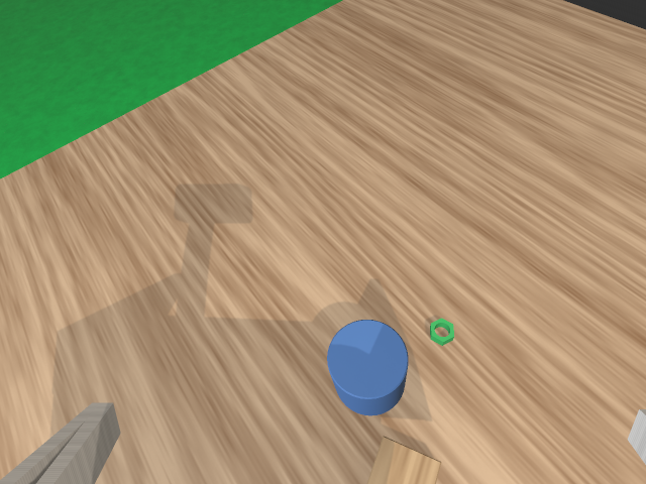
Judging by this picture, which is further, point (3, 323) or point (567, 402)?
point (3, 323)

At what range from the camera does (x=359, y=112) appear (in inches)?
14.36

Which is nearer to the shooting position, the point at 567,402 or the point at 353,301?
the point at 567,402

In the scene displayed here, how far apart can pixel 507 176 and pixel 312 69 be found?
219mm

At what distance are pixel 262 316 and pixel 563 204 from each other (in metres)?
0.22

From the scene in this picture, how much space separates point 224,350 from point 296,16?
2431mm

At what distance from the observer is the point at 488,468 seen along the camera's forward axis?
0.20 m

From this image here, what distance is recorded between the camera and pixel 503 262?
0.27m

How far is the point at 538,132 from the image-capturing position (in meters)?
0.33

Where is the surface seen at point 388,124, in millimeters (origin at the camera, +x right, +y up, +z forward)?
(56, 100, 352)

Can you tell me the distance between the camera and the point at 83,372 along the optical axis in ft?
0.85

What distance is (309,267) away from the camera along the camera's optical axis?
28.2cm

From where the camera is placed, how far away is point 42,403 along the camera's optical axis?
0.823 ft

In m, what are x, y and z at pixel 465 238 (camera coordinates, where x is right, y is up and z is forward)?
(0.097, 0.002, 0.279)

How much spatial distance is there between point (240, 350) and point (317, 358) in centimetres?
4.8

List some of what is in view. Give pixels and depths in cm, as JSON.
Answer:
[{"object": "nut", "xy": [445, 326], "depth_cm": 24.4}, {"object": "cylinder", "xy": [368, 366], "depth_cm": 20.1}]

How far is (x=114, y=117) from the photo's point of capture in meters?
1.98

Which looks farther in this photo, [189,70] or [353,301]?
[189,70]
